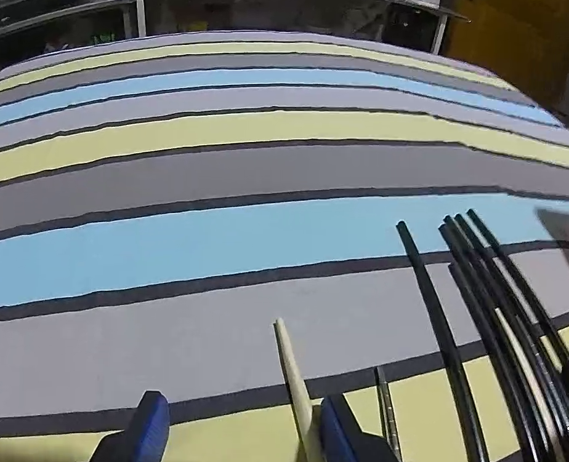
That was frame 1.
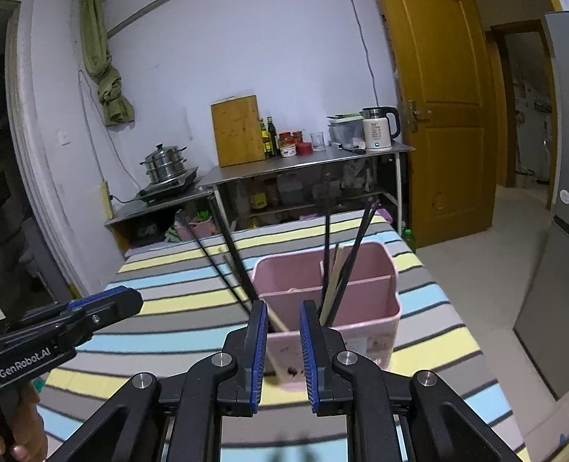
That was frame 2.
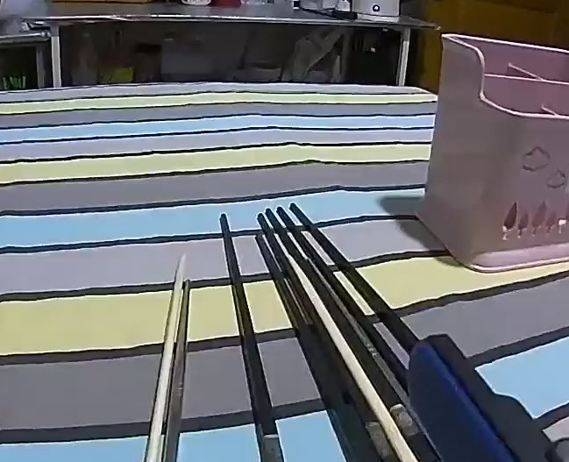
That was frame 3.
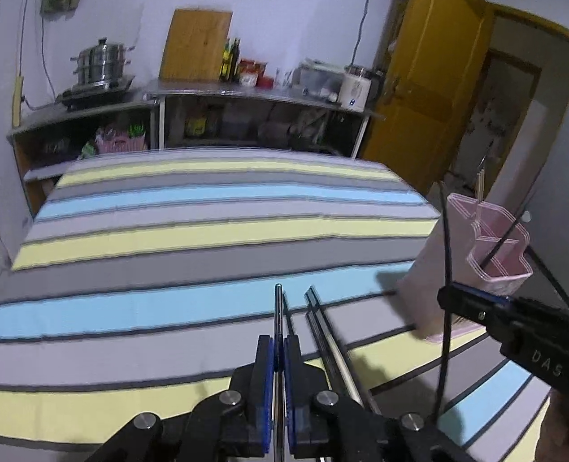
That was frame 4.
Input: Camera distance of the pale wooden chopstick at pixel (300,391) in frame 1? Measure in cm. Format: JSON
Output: {"result_cm": 12.3}
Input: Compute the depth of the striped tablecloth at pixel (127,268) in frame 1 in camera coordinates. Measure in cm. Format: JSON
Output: {"result_cm": 15.4}
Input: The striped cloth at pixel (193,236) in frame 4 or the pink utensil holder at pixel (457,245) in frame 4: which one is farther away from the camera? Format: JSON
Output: {"result": "striped cloth"}
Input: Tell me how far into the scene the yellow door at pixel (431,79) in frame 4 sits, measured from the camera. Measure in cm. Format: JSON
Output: {"result_cm": 137.6}
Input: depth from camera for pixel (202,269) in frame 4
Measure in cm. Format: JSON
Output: {"result_cm": 29.3}
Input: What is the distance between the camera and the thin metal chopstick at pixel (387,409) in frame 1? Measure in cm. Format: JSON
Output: {"result_cm": 12.3}
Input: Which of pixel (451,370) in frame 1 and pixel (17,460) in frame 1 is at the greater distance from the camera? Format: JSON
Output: {"result": "pixel (451,370) in frame 1"}
